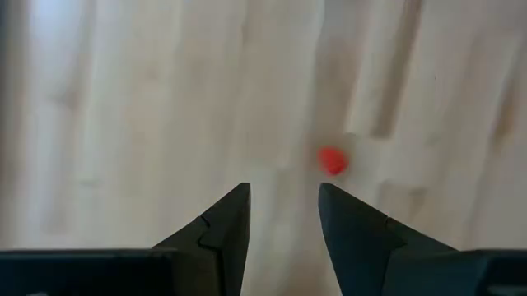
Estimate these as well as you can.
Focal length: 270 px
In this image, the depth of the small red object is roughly 0.26 m.
